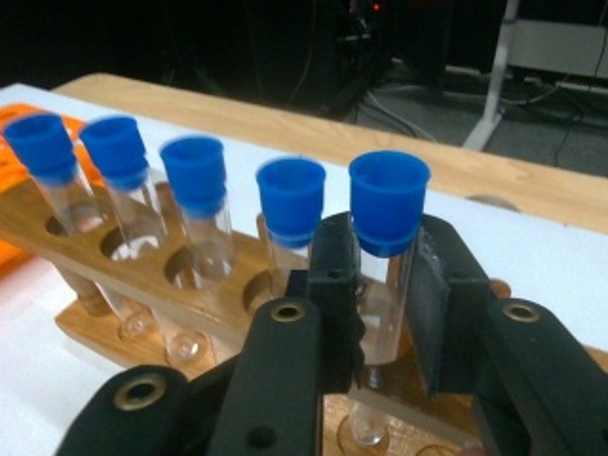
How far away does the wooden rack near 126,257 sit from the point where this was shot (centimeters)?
14.5 centimeters.
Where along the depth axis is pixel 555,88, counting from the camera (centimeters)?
171.9 centimeters.
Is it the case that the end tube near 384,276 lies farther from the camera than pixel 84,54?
No.
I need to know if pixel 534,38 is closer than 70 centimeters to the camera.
No.
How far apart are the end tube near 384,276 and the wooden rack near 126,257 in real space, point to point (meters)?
0.100 meters.
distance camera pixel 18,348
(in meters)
0.226 meters.
